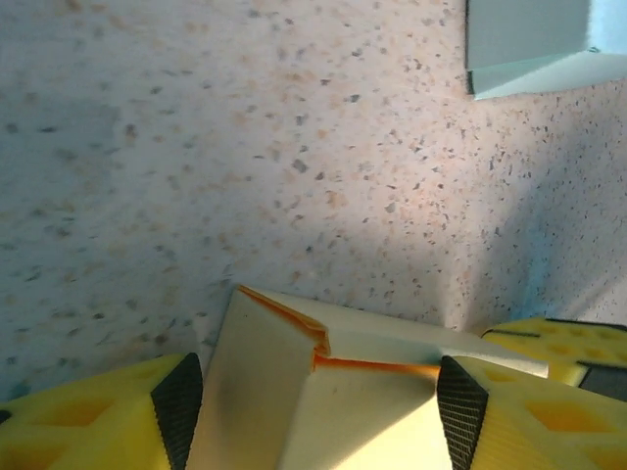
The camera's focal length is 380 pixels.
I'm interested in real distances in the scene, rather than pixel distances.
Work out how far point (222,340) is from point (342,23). 9.5 centimeters.
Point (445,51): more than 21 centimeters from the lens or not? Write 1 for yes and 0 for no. 0
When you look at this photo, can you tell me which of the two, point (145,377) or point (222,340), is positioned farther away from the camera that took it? Point (222,340).
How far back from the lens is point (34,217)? 7.6 centimeters.
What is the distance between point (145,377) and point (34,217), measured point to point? 3.9 centimeters.
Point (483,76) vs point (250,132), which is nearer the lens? Point (250,132).
